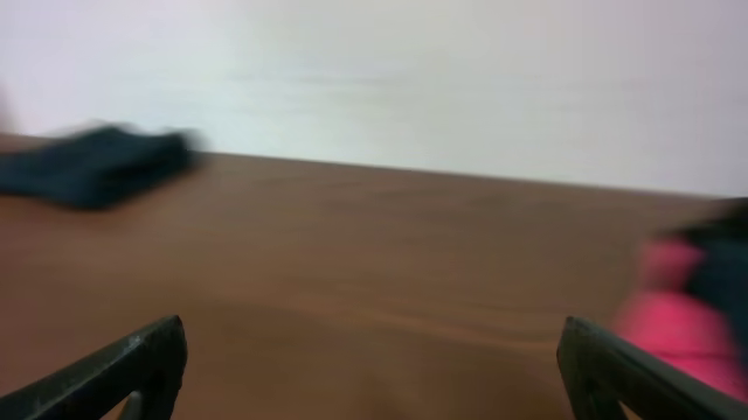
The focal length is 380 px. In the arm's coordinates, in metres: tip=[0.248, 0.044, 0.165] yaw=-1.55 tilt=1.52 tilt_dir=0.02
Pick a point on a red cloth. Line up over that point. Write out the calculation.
Red cloth: at (673, 327)
Going straight down, the gripper lands: below the image
Offset right in the image ≈ 0.239 m
Offset up in the image ≈ 0.161 m
Image right, in the arm's axes = (cos(yaw), sin(yaw)) = (cos(-1.55), sin(-1.55)) = (0.021, -1.000)
Image up, in the arm's axes = (-sin(yaw), cos(yaw)) = (1.000, 0.021)
Move = offset right · image right + offset up · image up = 0.239 · (0.021, -1.000) + 0.161 · (1.000, 0.021) = (0.166, -0.236) m
Goal = tip + move = (0.248, 0.044) + (0.166, -0.236) = (0.414, -0.192) m
Length of the move = √(0.166² + (-0.236)²) = 0.289 m
Already lined up (within 0.02 m)? 0.289 ≥ 0.02, so no
